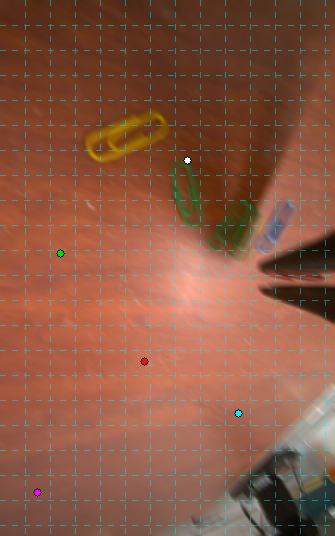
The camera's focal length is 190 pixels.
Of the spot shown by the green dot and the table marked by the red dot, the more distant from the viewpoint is the table marked by the red dot.
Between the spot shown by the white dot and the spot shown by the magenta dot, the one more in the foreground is the spot shown by the white dot.
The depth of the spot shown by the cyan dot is 22 cm.
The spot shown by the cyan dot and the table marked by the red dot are 16 cm apart.
